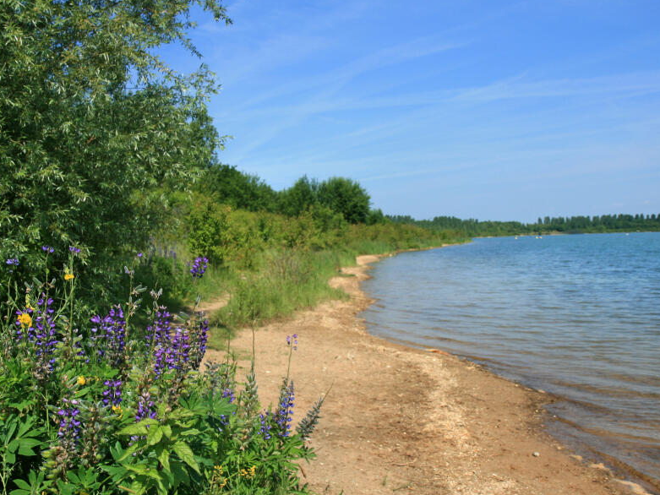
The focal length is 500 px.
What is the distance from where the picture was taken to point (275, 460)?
9.33ft

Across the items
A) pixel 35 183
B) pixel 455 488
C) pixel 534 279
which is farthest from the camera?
pixel 534 279

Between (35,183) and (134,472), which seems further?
(35,183)

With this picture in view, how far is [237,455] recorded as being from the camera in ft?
8.94

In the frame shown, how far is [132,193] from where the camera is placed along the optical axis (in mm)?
7610

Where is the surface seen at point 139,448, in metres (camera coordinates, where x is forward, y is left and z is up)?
(2.06, 0.79, -0.83)

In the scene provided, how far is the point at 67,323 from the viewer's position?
9.07 feet

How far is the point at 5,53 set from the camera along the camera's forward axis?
5.89 meters

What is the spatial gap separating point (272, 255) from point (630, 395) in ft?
33.3

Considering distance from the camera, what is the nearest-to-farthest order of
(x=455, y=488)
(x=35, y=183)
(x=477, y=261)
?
(x=455, y=488), (x=35, y=183), (x=477, y=261)

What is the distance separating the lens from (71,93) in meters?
6.52

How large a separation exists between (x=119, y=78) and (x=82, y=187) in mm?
1776

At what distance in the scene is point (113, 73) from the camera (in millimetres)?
6960

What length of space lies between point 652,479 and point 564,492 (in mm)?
1066

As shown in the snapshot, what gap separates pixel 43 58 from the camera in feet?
20.3

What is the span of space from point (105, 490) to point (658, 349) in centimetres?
1106

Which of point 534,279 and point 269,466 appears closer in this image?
point 269,466

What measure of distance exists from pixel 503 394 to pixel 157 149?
631 cm

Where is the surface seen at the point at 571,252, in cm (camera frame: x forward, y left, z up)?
(5741, -2790, -66)

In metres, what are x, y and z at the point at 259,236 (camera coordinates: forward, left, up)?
(17.57, 2.47, 0.36)

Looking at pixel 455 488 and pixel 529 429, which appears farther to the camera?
pixel 529 429

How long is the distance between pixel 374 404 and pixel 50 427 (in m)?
4.78

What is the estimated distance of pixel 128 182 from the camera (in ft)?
23.0
